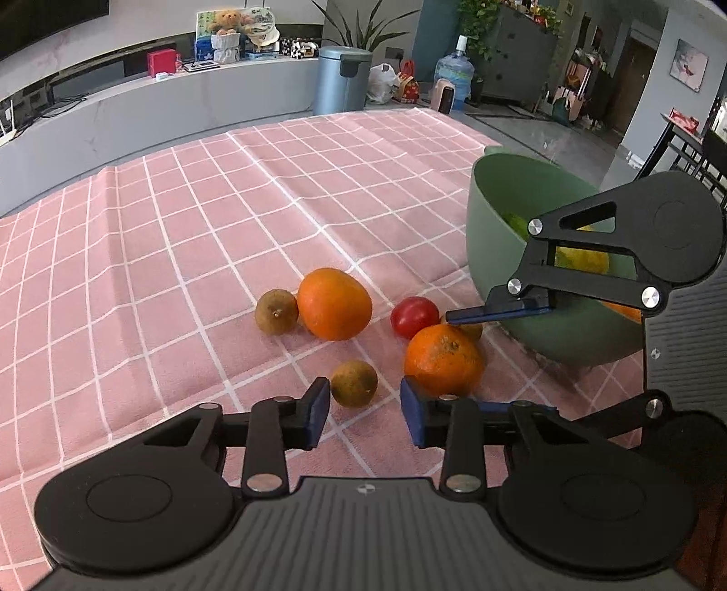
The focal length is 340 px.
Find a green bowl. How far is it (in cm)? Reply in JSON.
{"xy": [495, 218], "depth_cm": 17.0}
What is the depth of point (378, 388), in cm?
18.1
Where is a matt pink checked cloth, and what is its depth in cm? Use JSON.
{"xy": [227, 237], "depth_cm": 24.4}
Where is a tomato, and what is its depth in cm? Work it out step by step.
Location: (414, 316)
Opposite edges: (392, 327), (435, 303)
Size in pixels = sqrt((435 - 392)^2 + (327 - 303)^2) = 49 px
Actual size: about 2.9 cm
Depth = focal length * actual size / size in pixels = 340 * 2.9 / 49 = 20.1 cm
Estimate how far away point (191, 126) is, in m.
1.217
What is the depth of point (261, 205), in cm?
27.6
